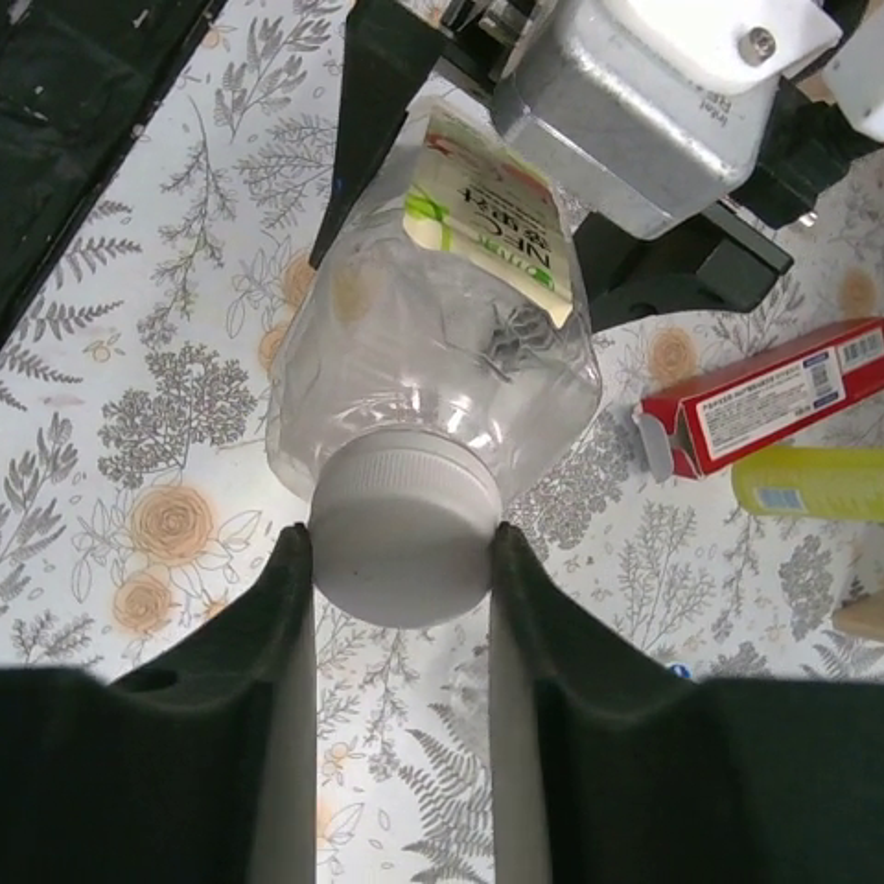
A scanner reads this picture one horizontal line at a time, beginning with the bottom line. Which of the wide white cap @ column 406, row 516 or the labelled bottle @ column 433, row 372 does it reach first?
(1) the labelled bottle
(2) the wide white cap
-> (2)
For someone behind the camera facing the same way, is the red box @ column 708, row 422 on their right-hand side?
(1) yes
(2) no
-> (1)
